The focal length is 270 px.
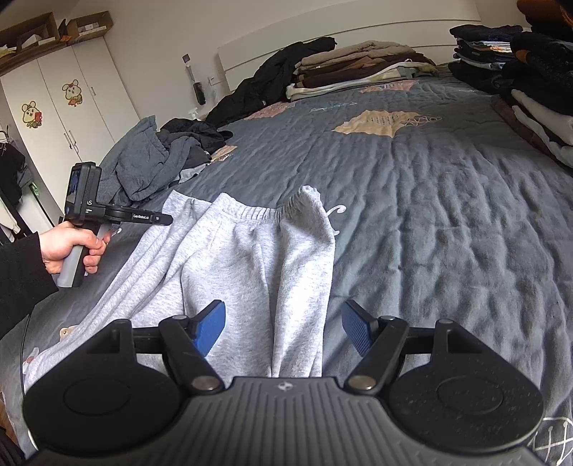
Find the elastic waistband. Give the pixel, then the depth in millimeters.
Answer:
(265, 214), 373 millimeters

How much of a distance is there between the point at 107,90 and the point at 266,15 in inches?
63.41

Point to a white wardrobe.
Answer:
(53, 107)

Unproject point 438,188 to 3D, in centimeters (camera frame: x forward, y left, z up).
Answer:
(30.2, -20.3, 7.0)

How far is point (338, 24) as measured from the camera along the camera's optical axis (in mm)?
1161

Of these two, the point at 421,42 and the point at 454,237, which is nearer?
the point at 454,237

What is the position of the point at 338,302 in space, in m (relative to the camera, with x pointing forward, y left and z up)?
(0.236, -0.050, -0.055)

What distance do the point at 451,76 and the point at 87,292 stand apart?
1467 mm

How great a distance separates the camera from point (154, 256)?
362 millimetres

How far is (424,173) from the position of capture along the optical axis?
33.9 centimetres

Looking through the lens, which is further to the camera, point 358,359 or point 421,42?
point 421,42

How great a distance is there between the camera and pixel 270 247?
1.003ft

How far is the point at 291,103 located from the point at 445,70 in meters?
0.802

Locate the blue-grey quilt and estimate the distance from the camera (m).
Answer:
(447, 214), 0.261 m

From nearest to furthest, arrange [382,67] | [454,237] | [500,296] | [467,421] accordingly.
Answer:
[467,421] → [500,296] → [454,237] → [382,67]

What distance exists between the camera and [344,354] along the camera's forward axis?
192 mm

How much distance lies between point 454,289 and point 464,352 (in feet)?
0.502

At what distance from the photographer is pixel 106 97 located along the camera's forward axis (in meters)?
1.781

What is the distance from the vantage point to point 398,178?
357 mm

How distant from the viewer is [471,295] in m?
0.178
